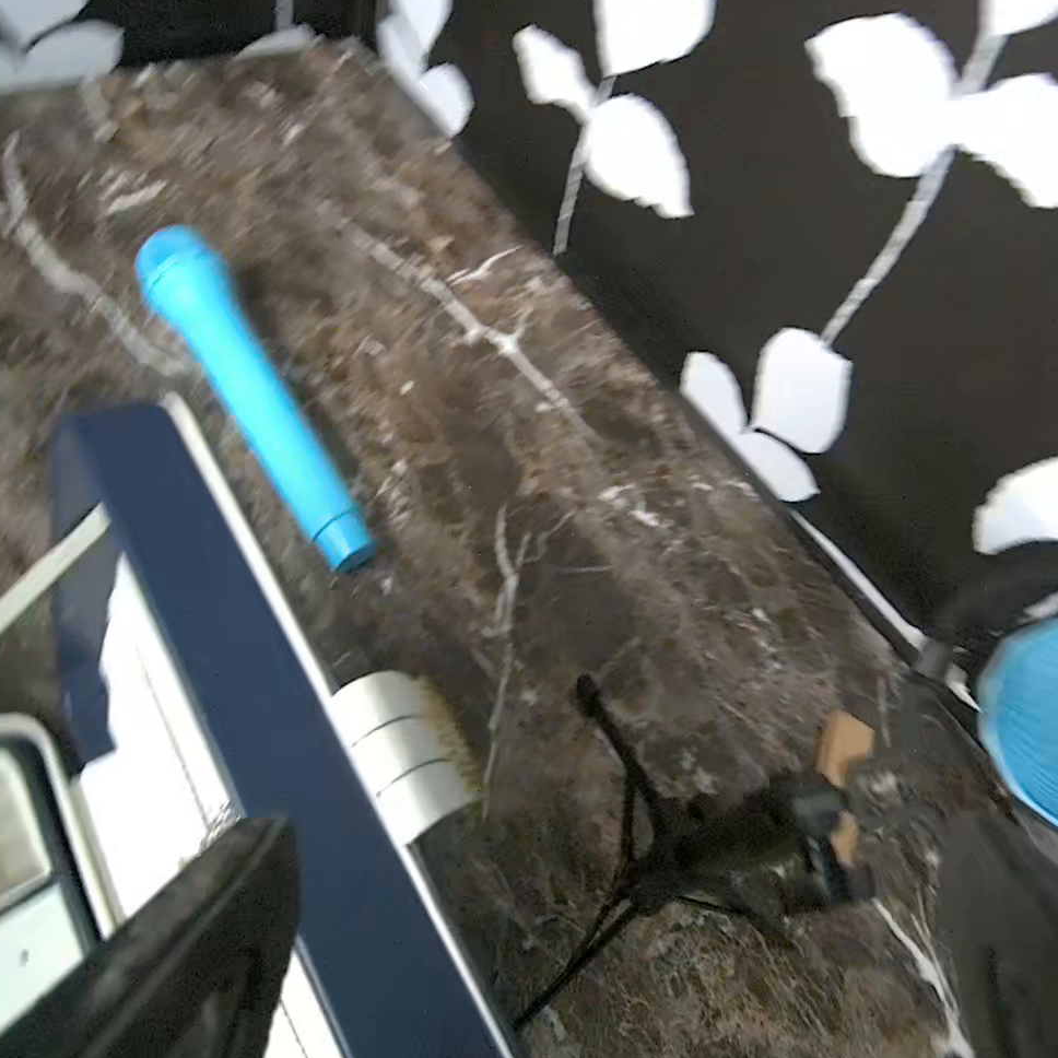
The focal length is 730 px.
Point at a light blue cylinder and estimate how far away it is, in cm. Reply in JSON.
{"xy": [250, 400], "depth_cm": 42.0}
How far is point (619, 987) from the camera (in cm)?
34.6
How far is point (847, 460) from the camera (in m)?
0.503
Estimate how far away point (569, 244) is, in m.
0.625
